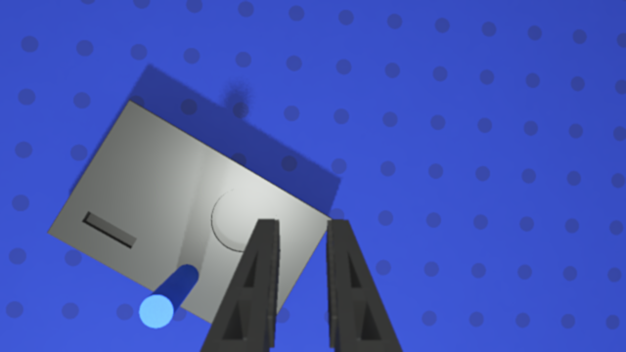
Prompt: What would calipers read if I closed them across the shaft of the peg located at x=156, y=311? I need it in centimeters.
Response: 1.1 cm.

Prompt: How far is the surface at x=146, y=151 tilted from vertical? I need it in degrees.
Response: 90°.

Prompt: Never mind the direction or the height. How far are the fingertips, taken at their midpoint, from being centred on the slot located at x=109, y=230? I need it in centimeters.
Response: 8.0 cm.

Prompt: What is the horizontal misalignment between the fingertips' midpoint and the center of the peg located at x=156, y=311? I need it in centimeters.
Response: 5.4 cm.

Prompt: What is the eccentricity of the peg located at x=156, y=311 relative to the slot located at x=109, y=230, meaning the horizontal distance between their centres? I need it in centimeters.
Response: 3.9 cm.

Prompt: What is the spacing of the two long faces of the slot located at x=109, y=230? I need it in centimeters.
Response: 0.5 cm.

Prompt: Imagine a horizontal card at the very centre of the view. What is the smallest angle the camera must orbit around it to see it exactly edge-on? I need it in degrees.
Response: 85°.

